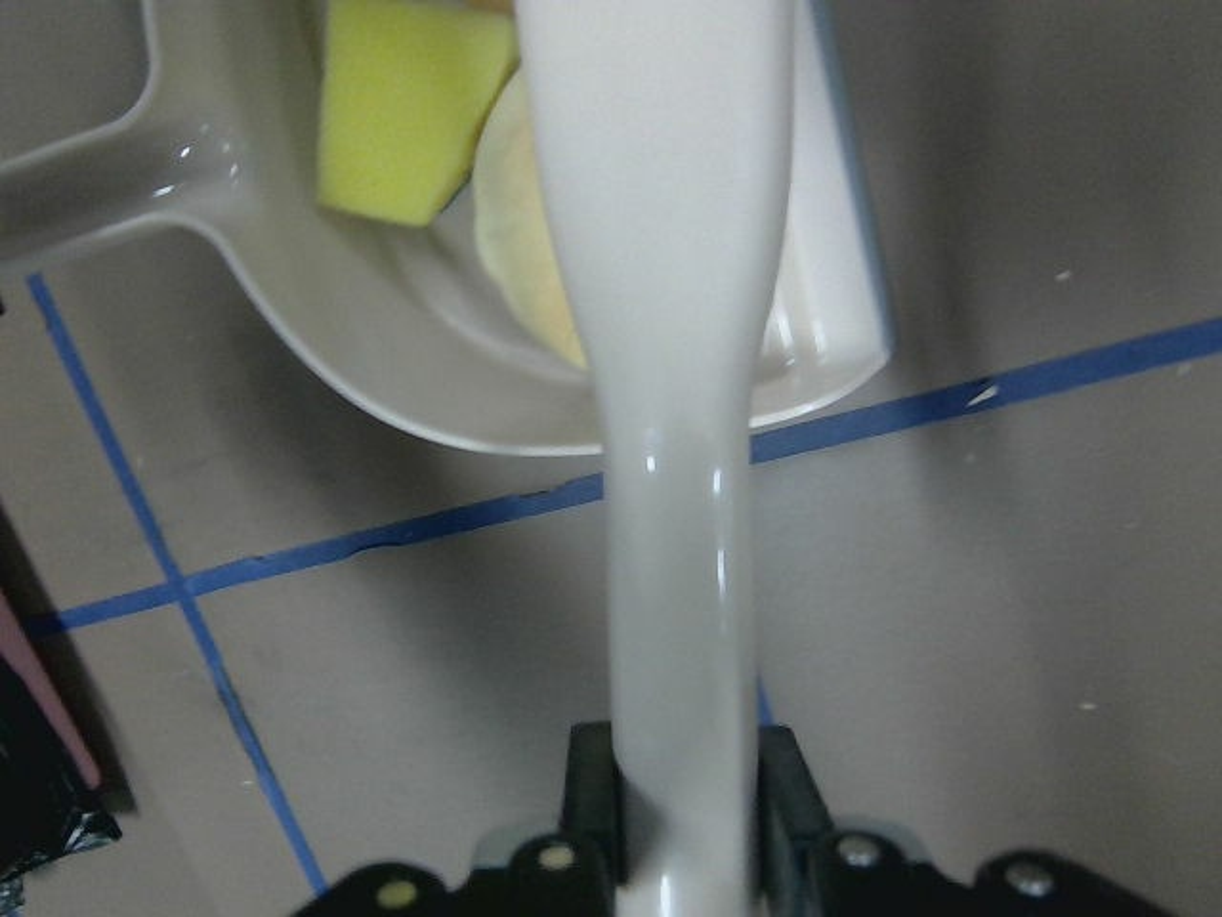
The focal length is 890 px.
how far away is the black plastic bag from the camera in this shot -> ~0.409 metres
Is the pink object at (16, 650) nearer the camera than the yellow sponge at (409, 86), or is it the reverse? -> The yellow sponge
